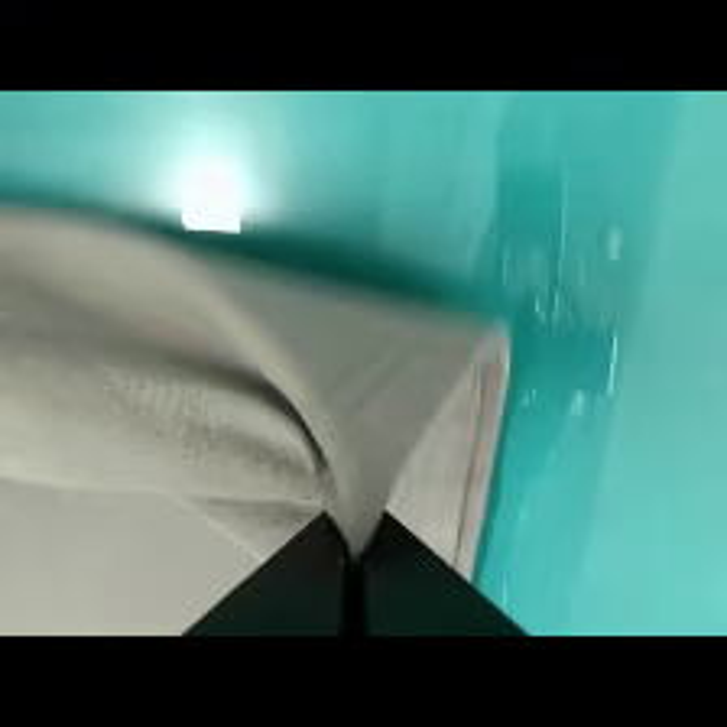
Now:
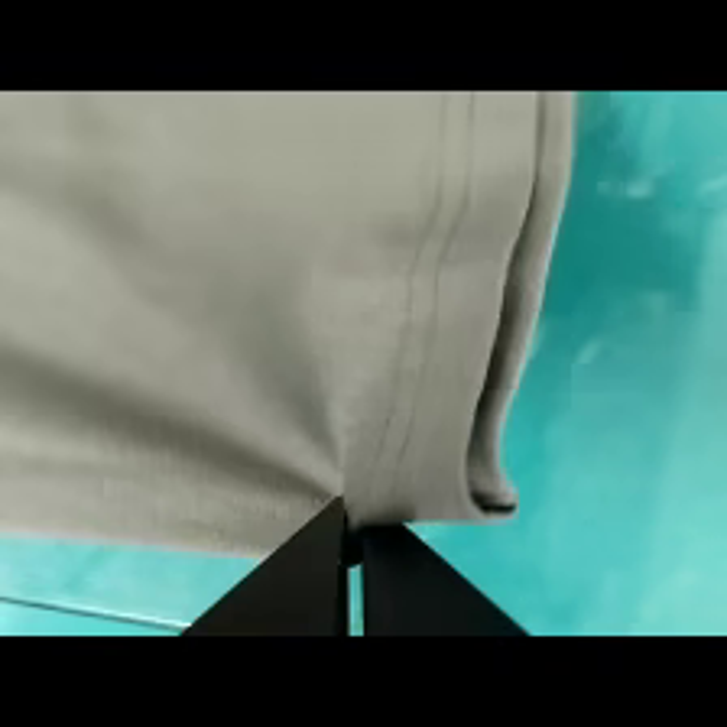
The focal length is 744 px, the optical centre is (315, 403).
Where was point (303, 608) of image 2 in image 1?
on the gripper
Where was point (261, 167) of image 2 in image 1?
out of view
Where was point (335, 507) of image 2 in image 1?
on the gripper
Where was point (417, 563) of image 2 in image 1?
on the gripper
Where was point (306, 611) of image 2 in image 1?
on the gripper
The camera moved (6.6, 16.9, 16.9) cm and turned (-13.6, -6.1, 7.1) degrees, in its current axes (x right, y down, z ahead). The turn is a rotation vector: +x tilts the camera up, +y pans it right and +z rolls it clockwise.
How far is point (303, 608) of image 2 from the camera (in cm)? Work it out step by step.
Same point in image 1: it moves with the camera, so can't triangulate
Depth by eye ≈ 11.3 cm
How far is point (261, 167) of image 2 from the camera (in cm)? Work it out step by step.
Same point in image 1: out of view, so can't triangulate
Depth by eye ≈ 20.3 cm
